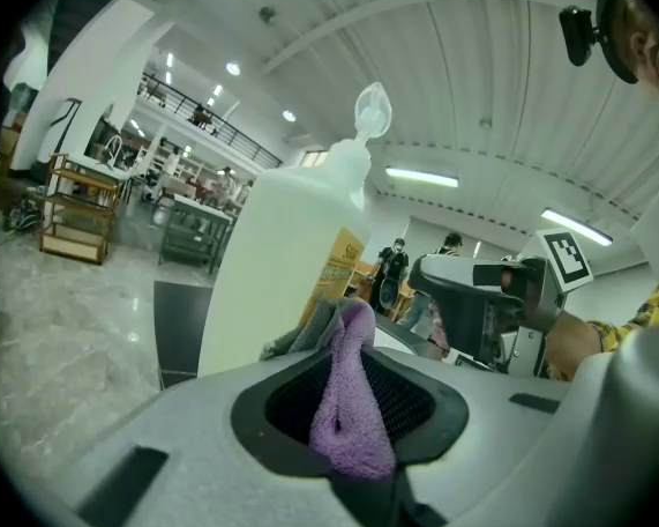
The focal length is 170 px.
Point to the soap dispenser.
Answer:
[277, 266]

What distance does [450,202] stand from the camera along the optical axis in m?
3.262

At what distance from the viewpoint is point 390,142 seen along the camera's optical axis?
8.144 ft

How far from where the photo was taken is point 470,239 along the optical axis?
134.64 inches

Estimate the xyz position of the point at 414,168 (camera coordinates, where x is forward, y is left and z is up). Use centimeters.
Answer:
(282.6, -158.7, 180.6)

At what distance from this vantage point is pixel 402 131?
2.098 meters

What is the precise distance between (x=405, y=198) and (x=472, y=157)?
8.069ft

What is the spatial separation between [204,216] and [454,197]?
432.0cm

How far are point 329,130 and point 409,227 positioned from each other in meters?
2.994

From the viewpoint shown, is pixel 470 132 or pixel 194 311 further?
pixel 470 132

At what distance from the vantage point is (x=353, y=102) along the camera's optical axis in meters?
1.947

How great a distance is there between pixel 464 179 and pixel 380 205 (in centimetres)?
247.6

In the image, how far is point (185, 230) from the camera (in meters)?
1.978

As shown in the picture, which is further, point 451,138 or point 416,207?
point 416,207

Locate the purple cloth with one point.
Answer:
[356,335]

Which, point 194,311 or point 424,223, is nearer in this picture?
point 194,311

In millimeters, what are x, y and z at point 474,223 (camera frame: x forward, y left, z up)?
(3243, -3355, 929)

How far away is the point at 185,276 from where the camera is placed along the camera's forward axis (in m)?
1.721

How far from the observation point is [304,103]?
2.277 metres
